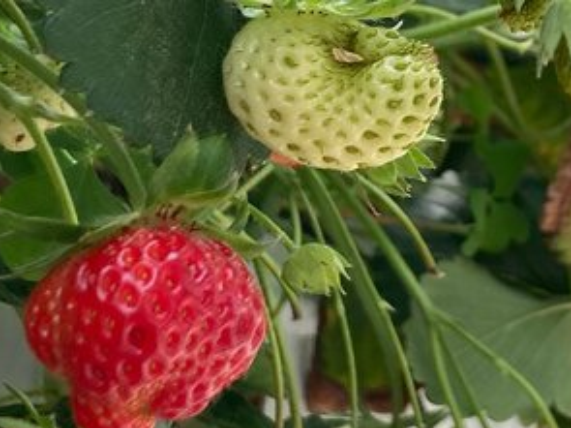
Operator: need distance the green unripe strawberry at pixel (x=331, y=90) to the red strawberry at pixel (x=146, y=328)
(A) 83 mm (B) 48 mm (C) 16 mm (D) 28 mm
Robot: (B) 48 mm
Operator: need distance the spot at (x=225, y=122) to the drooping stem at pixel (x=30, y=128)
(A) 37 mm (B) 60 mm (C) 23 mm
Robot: (A) 37 mm
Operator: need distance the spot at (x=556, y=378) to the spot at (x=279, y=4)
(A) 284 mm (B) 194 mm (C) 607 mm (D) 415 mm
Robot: (A) 284 mm
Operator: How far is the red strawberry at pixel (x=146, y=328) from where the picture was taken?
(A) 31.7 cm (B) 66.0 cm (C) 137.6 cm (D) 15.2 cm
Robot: (A) 31.7 cm
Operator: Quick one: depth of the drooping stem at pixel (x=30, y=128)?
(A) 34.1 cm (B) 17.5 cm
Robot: (A) 34.1 cm
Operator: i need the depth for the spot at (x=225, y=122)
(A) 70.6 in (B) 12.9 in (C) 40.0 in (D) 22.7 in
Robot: (B) 12.9 in
